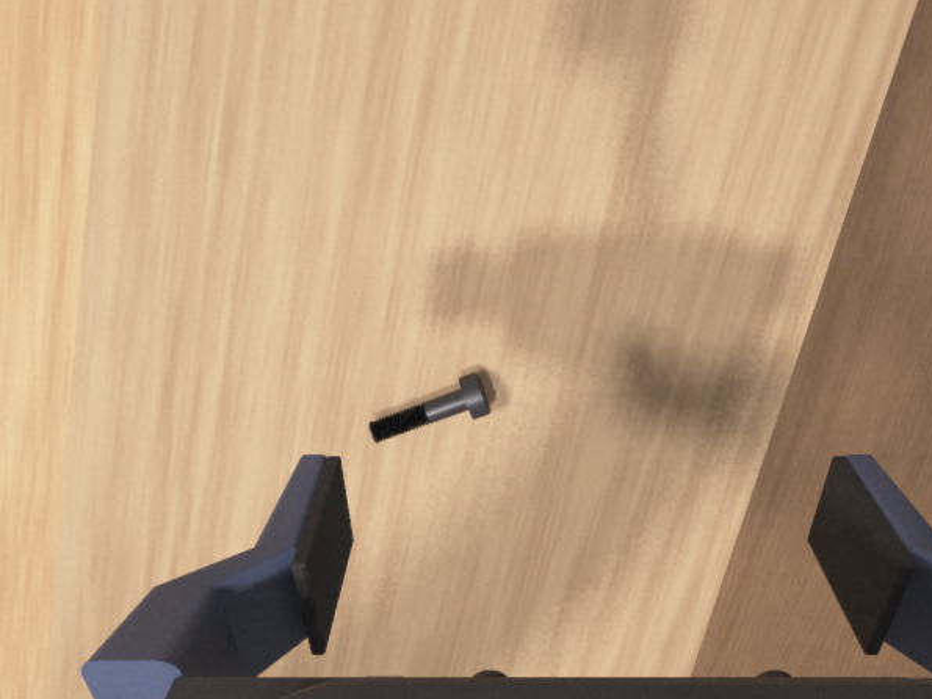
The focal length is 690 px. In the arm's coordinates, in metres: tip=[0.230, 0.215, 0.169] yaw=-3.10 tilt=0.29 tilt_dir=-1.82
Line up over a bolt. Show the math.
Bolt: pixel (436, 409)
Spot straight below the gripper: (507, 320)
Gap right in the picture ≈ -0.031 m
Gap up in the picture ≈ -0.034 m
Picture right, in the arm's axes = (cos(yaw), sin(yaw)) = (cos(-3.10), sin(-3.10)) = (-0.999, -0.042)
Picture up, in the arm's axes = (-sin(yaw), cos(yaw)) = (0.042, -0.999)
Move = gap right * picture right + gap up * picture up = -0.031 * (-0.999, -0.042) + (-0.034) * (0.042, -0.999) = (0.030, 0.035) m
Target = tip + move = (0.230, 0.215) + (0.030, 0.035) = (0.260, 0.250) m
Length of the move = sqrt(0.030^2 + 0.035^2) = 0.046 m
Lined up before moving (within 0.02 m)? 0.046 >= 0.02, so no
